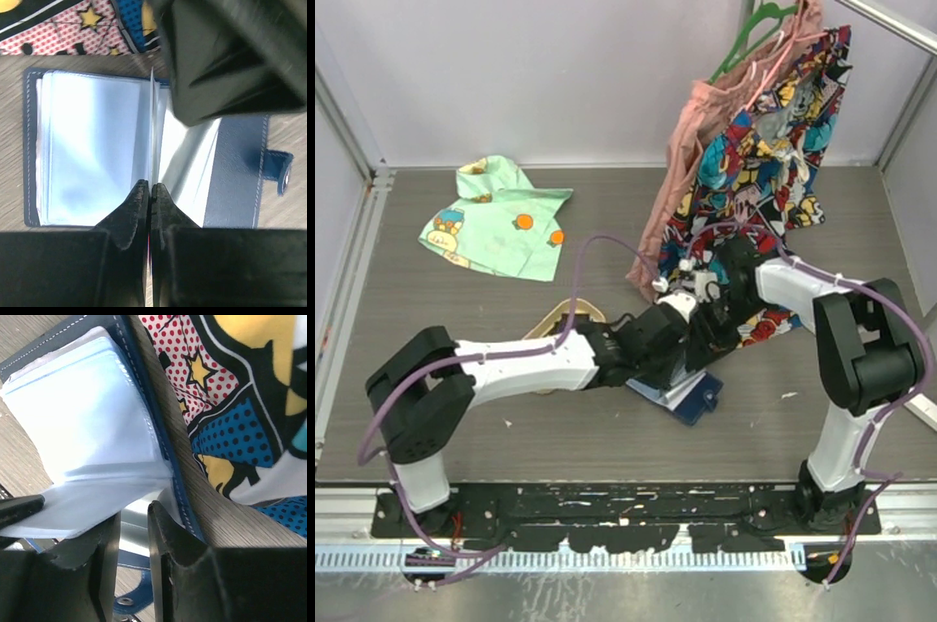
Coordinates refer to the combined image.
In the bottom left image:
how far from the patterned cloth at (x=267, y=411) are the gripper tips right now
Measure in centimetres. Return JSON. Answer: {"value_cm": 8.9}
